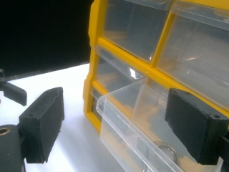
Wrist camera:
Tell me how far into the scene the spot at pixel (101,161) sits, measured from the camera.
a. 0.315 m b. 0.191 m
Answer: a. 0.315 m
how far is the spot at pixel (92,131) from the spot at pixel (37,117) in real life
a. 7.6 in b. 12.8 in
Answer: b. 12.8 in
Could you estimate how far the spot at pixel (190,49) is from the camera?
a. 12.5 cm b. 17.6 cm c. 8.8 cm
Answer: b. 17.6 cm
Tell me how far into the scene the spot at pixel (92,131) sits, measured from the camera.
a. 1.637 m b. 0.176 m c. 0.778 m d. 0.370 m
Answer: d. 0.370 m
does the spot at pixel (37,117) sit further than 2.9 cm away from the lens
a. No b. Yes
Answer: b. Yes
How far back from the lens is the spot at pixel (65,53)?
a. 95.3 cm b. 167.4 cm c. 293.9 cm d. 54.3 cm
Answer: d. 54.3 cm
